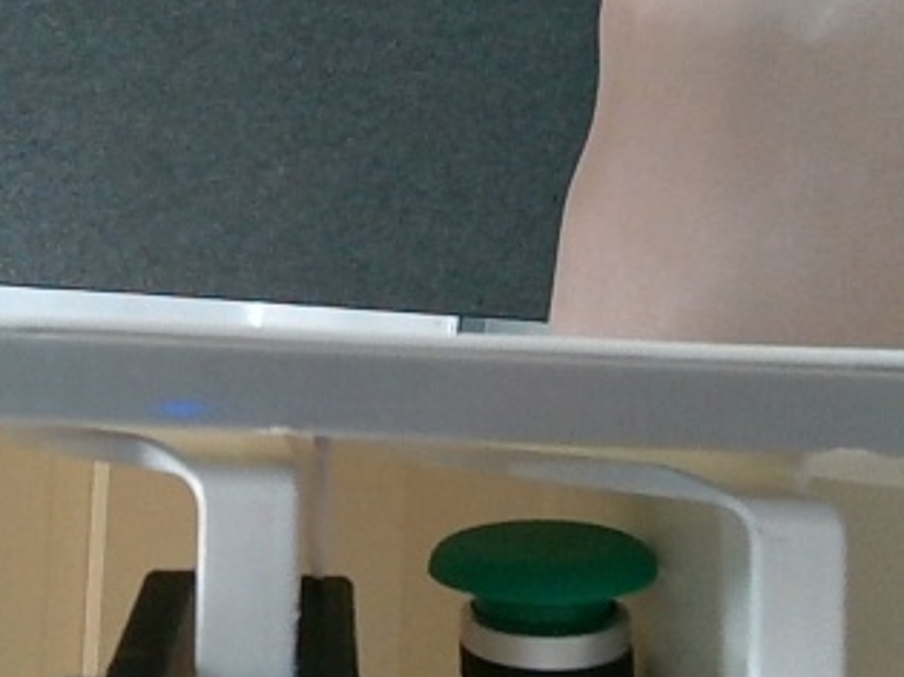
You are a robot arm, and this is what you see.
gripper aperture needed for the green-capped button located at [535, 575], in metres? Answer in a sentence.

The green-capped button located at [535, 575] has a width of 0.020 metres.

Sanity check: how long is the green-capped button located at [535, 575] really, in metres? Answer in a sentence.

Judging from the image, the green-capped button located at [535, 575] is about 0.035 metres long.

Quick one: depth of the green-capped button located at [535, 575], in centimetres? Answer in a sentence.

The green-capped button located at [535, 575] is at a depth of 18.0 centimetres.

